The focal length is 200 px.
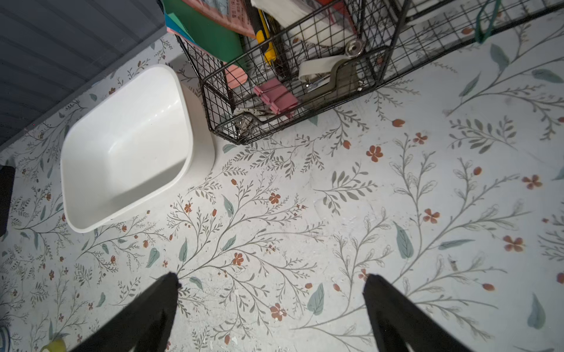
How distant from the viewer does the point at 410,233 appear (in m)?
0.206

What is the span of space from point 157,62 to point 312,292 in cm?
43.3

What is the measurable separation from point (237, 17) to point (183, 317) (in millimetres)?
394

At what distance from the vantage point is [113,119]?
0.327m

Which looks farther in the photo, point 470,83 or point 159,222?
point 159,222

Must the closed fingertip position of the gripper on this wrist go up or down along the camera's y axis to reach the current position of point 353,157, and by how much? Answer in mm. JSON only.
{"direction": "up", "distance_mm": 67}

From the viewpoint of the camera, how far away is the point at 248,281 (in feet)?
0.844

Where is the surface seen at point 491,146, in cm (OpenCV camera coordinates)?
(21.4, -2.4, 19.4)

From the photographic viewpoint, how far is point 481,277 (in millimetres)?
184

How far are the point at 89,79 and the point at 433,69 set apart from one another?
2.118ft

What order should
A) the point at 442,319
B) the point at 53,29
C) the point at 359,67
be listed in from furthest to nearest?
the point at 53,29 > the point at 359,67 > the point at 442,319

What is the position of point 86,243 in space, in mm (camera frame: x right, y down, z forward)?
(-344, 122, 361)

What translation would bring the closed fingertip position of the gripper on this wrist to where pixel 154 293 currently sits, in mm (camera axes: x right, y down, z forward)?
(-48, -6, -17)

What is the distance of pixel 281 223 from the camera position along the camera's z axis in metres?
0.252

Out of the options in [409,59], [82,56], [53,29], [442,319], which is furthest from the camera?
[82,56]

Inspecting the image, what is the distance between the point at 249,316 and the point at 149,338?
0.205 metres

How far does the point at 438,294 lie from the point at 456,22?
267mm

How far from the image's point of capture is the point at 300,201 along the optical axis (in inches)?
9.76

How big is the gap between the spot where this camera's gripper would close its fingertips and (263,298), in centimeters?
18.1

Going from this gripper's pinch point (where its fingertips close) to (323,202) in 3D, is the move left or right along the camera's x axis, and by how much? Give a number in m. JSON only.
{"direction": "right", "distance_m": 0.059}

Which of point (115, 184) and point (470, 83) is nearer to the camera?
point (470, 83)

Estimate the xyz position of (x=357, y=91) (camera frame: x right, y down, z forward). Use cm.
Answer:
(10.0, -9.0, 23.5)

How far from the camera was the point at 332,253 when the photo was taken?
8.99 inches

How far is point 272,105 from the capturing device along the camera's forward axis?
231 mm

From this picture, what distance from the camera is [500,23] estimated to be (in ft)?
0.662

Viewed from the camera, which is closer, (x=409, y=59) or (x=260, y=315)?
(x=409, y=59)
